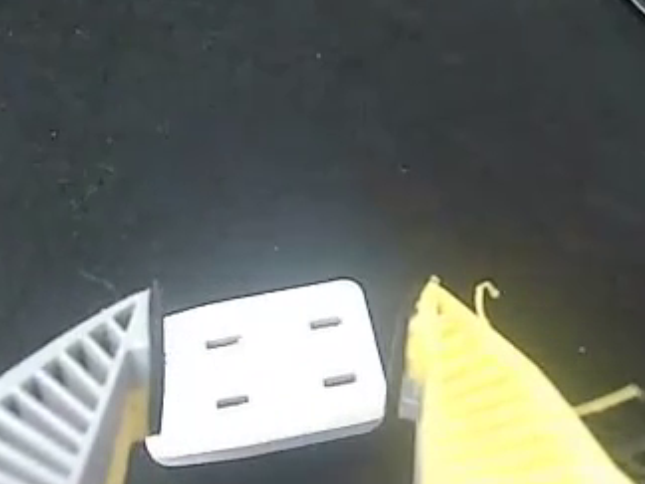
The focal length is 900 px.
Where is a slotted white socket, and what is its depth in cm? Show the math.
Location: (277, 369)
Opposite edges: (243, 299), (273, 450)
Size in the image = √((273 − 243)² + (450 − 299)²) = 154 px
Physical size ≈ 3.0 cm
Depth = focal length × physical size / size in the image = 900 × 3.0 / 154 = 17.5 cm
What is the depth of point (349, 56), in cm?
23.9
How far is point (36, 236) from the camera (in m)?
0.207
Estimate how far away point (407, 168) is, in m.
0.224
